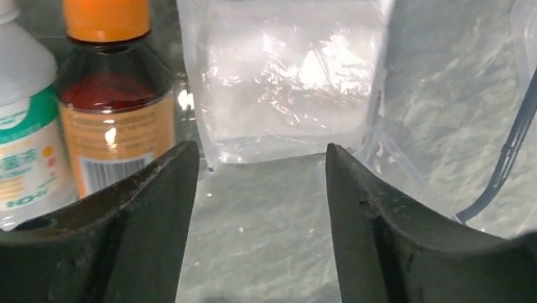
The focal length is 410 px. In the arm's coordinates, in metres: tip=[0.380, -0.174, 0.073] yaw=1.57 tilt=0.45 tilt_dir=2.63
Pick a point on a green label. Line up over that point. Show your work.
Green label: pixel (7, 124)
Spot straight below the gripper: (259, 95)
Offset right in the picture ≈ -0.095 m
Offset up in the picture ≈ 0.013 m (measured parallel to the ground, though from here the point appears below the landing spot)
Picture right, in the arm's axes = (cos(yaw), sin(yaw)) = (cos(1.57), sin(1.57)) = (0.001, 1.000)
Picture up, in the arm's axes = (-sin(yaw), cos(yaw)) = (-1.000, 0.001)
Move = offset right * picture right + offset up * picture up = -0.095 * (0.001, 1.000) + 0.013 * (-1.000, 0.001) = (-0.013, -0.095) m
Goal = tip + move = (0.380, -0.174) + (-0.013, -0.095) = (0.367, -0.269) m
Distance to move = sqrt((-0.013)^2 + (-0.095)^2) = 0.096 m
Lined up to begin with (within 0.02 m)? 0.096 >= 0.02, so no
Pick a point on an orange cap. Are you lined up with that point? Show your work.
Orange cap: pixel (105, 9)
Spot straight below the gripper: (259, 95)
Offset right in the picture ≈ -0.056 m
Offset up in the picture ≈ 0.050 m
Picture right, in the arm's axes = (cos(yaw), sin(yaw)) = (cos(1.57), sin(1.57)) = (0.001, 1.000)
Picture up, in the arm's axes = (-sin(yaw), cos(yaw)) = (-1.000, 0.001)
Move = offset right * picture right + offset up * picture up = -0.056 * (0.001, 1.000) + 0.050 * (-1.000, 0.001) = (-0.050, -0.056) m
Goal = tip + move = (0.380, -0.174) + (-0.050, -0.056) = (0.330, -0.230) m
Distance to move = sqrt((-0.050)^2 + (-0.056)^2) = 0.075 m
Lined up (within 0.02 m)? 0.075 >= 0.02, so no
